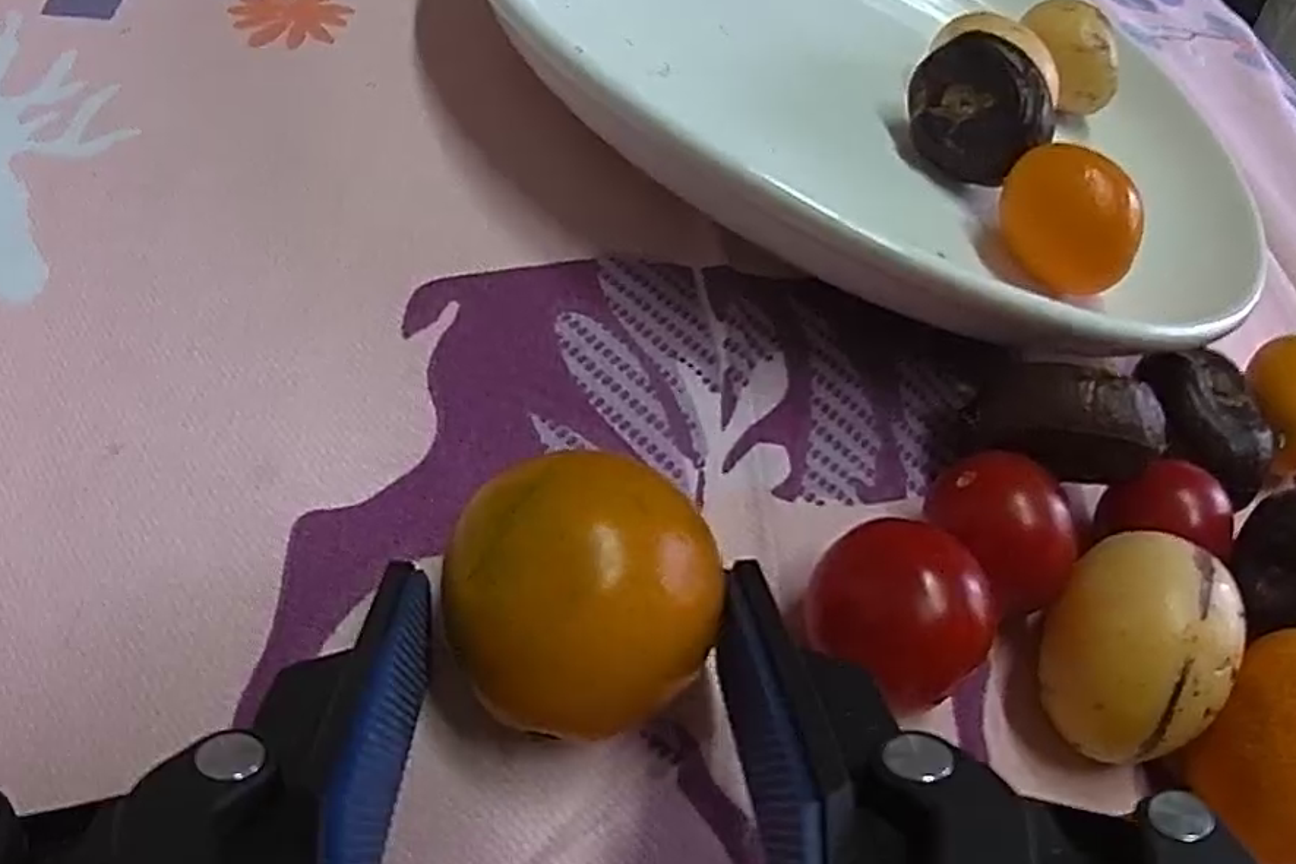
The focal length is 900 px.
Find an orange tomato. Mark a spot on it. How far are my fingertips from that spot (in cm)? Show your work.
Where the fingertips would meet: at (566, 604), depth ≈ 13.1 cm
Orange tomato: at (584, 589), depth ≈ 10.3 cm
Forward = object depth − fingertip depth = 10.3 − 13.1 = -2.8 cm
Right of the fingertips ≈ 0.2 cm
Down from the fingertips ≈ -0.9 cm
Total distance = √(forward² + right² + down²) = √((-2.8)² + 0.2² + (-0.9)²) = 2.9 cm
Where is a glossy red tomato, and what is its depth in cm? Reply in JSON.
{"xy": [1169, 497], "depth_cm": 14.7}
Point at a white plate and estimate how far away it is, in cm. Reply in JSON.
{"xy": [730, 2], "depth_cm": 25.9}
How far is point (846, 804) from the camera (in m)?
0.071
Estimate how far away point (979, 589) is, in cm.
12.4
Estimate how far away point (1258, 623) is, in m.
0.133
